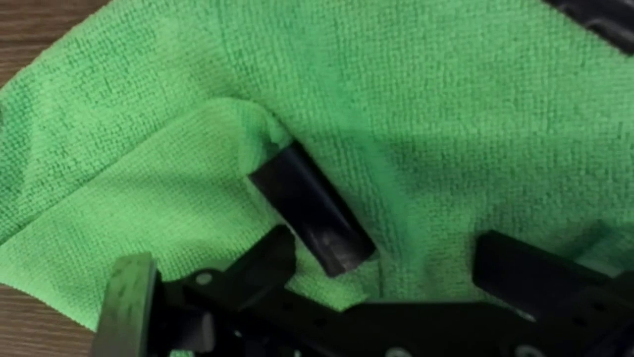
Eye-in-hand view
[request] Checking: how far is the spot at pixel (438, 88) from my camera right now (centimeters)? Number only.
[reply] 12.0
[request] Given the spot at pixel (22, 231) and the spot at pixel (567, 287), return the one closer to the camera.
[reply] spot at pixel (567, 287)
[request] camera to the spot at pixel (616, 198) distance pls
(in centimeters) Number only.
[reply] 11.9
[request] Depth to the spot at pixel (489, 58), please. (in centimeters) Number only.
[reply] 11.7
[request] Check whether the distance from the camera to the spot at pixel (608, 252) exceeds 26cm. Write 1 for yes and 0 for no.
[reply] 0
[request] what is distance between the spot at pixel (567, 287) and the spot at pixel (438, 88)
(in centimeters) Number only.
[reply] 7.0
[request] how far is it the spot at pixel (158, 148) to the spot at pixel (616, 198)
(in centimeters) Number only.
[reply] 16.0
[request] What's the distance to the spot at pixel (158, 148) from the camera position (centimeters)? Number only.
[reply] 13.7
